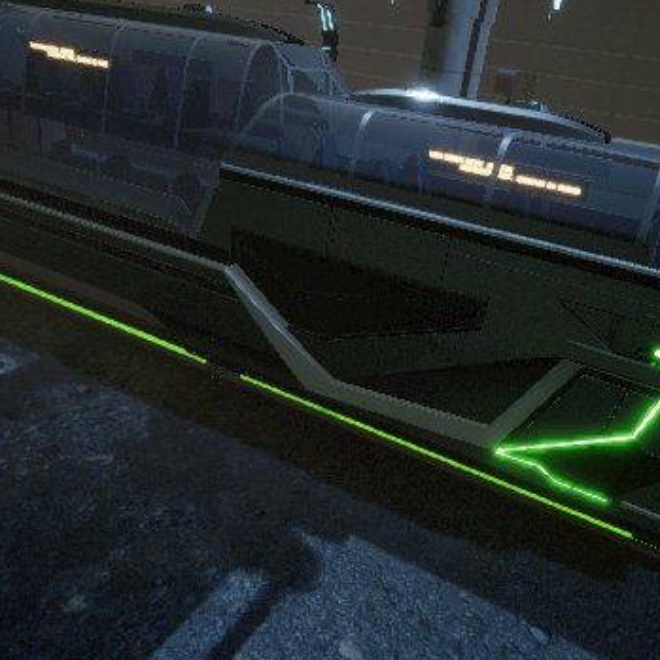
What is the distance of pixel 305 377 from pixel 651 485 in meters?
4.75

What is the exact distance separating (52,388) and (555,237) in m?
8.67

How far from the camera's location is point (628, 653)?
7069 mm

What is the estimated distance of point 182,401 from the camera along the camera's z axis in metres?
10.8

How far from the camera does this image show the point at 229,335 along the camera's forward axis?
376 inches

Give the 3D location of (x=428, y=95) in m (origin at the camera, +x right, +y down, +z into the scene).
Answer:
(1.29, -3.06, 7.90)

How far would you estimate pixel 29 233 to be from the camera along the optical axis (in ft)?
36.3

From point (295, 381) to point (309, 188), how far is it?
3.20 meters

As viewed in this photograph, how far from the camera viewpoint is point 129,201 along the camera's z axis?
30.6ft

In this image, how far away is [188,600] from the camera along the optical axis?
7073 mm

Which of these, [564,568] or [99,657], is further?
[564,568]

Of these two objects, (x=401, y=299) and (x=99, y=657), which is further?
(x=401, y=299)

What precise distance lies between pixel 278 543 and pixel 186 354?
505 centimetres

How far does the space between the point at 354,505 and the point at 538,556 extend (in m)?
2.65

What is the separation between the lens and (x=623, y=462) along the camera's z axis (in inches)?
291

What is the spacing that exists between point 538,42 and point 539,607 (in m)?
20.8

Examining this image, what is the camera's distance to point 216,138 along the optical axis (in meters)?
10.6

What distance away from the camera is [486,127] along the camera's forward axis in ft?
77.1

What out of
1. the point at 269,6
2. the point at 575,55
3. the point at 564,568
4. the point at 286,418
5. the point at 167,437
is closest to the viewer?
the point at 564,568

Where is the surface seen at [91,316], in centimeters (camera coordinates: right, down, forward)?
(-505, -27, 1298)

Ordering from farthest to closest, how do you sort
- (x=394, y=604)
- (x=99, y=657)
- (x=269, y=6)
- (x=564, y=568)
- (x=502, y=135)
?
(x=269, y=6) → (x=502, y=135) → (x=564, y=568) → (x=394, y=604) → (x=99, y=657)

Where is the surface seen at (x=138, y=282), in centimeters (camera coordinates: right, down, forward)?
(-315, -78, 1009)

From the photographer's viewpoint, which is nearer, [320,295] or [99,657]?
[99,657]
